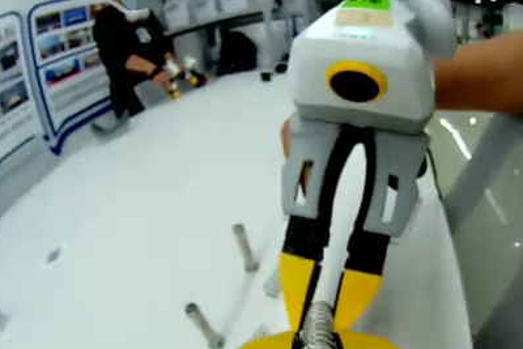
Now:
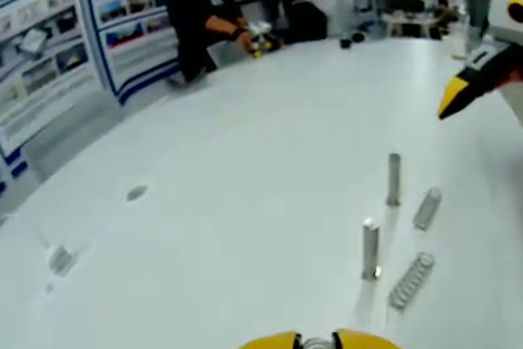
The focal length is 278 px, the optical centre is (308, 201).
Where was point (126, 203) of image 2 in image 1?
[46, 264]
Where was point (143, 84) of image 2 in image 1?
[80, 123]
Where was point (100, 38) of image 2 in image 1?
[39, 76]
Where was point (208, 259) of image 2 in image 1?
[99, 324]
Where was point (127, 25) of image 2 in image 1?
[65, 61]
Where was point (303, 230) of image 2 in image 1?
[170, 299]
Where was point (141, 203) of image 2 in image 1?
[60, 264]
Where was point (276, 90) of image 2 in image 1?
[184, 137]
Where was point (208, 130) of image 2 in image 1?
[117, 186]
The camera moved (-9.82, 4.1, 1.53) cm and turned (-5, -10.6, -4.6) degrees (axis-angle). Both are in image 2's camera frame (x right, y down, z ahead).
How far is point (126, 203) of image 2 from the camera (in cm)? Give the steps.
Match in image 1: (46, 264)
Lens distortion: too large to triangulate
Depth by eye ≈ 36.6 cm
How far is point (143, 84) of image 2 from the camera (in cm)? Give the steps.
Match in image 1: (80, 123)
Lens distortion: too large to triangulate
Depth by eye ≈ 184.8 cm
